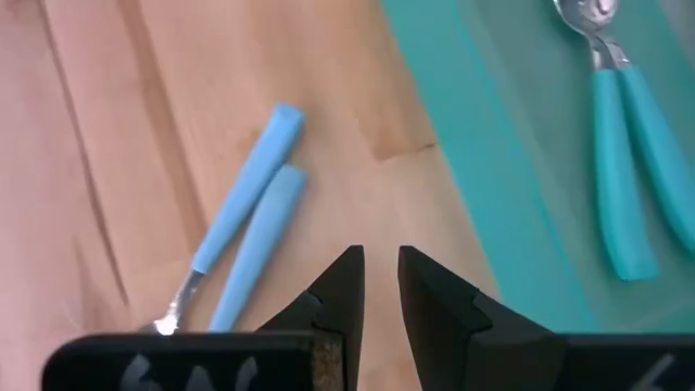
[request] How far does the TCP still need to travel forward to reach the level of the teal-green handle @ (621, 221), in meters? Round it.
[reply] 0.06 m forward.
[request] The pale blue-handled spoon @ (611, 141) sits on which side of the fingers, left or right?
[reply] My answer: right.
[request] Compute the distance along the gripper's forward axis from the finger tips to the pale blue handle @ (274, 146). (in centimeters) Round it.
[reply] About 7 cm, forward only.
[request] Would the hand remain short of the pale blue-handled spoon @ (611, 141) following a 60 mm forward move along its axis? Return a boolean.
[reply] True
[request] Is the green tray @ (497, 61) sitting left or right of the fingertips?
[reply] Right for the green tray @ (497, 61).
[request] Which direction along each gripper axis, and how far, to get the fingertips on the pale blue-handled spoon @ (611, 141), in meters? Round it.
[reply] Move the gripper 0.12 m right, 0.02 m up and 0.08 m forward.
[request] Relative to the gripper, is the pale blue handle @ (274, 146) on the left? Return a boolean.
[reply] True
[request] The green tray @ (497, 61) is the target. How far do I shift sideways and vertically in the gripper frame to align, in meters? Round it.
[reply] The in-plane displacement from the gripper axis to the green tray @ (497, 61) amounts to 0.07 m right and 0.06 m up.
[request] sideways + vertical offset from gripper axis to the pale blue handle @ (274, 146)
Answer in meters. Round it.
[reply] The in-plane displacement from the gripper axis to the pale blue handle @ (274, 146) amounts to 0.05 m left and 0.02 m up.
